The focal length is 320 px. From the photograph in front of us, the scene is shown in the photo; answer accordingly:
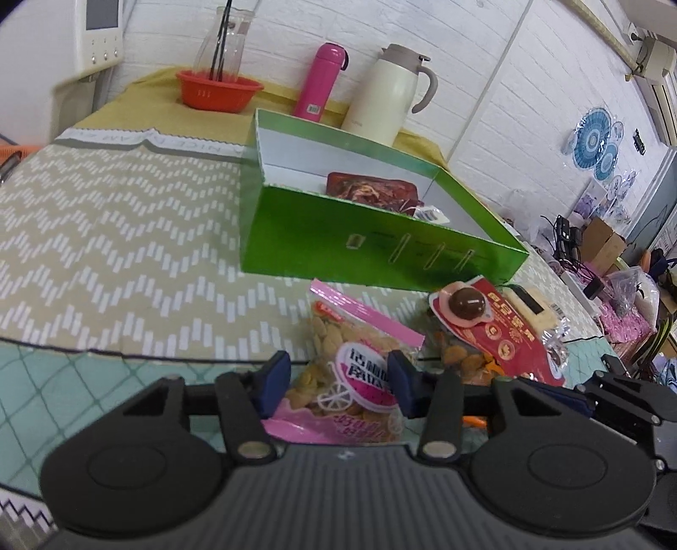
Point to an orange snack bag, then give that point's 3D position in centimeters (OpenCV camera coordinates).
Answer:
(466, 360), at (7.5, 5.0, 18.8)

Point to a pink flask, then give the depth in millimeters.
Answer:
(320, 81), 580 millimeters

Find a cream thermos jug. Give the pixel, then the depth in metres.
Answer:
(389, 93), 0.605 metres

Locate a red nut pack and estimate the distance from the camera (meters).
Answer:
(508, 339), 0.206 meters

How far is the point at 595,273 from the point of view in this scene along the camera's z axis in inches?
47.61

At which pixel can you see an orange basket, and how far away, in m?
(218,91), 0.450 m

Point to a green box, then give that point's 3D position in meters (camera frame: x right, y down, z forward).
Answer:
(372, 237), at (0.017, -0.031, 0.221)

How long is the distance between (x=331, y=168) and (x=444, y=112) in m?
0.591

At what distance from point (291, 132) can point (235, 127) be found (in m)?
0.167

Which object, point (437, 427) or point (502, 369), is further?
point (502, 369)

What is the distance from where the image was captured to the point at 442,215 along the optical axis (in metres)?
0.355

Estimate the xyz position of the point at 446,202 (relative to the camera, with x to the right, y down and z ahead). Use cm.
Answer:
(13.8, -11.3, 42.2)

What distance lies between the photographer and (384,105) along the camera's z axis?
24.46 inches

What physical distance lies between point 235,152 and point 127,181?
0.164 m

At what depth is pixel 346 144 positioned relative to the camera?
0.373 meters

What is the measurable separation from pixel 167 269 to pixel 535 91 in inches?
44.71

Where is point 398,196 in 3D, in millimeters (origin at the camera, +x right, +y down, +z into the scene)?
(56, -95, 343)

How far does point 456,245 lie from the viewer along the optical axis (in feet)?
0.826

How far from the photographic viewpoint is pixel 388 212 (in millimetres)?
210

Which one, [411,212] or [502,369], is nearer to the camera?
[502,369]

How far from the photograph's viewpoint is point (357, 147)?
38.0cm

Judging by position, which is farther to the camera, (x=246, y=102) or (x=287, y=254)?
(x=246, y=102)

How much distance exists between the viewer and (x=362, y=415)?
0.127 metres
